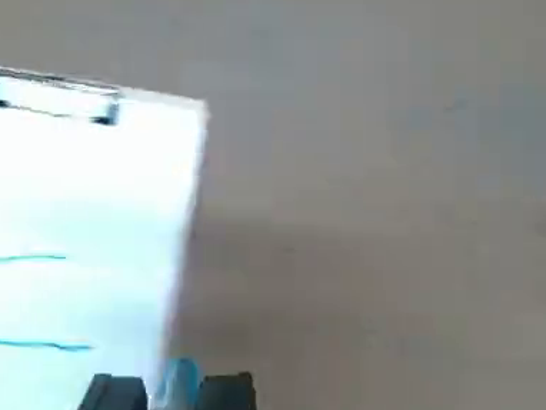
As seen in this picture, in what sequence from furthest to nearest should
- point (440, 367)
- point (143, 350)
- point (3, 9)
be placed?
point (440, 367) → point (143, 350) → point (3, 9)

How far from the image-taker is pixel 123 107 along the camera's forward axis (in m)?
0.395

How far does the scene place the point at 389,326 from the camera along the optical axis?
1.462ft

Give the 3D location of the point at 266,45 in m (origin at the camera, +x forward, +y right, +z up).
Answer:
(0.405, -0.006, 0.115)

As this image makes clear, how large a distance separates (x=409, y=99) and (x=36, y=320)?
32.9 centimetres

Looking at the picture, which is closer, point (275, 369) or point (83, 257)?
point (83, 257)

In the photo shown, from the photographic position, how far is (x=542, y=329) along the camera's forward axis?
1.513 ft

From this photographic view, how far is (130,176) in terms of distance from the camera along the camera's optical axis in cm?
40.3

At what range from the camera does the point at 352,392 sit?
0.450 m

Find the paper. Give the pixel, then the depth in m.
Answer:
[46, 249], 0.402 m

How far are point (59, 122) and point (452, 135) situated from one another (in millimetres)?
290

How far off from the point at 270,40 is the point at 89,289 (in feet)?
0.754

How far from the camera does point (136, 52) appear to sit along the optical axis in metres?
0.394

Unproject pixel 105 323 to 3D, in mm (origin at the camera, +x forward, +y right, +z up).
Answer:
(416, -131, -92)

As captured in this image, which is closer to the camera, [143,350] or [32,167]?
[32,167]

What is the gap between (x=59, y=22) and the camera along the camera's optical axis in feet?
1.261

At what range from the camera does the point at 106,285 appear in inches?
16.21

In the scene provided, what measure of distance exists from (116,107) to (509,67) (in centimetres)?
28.8
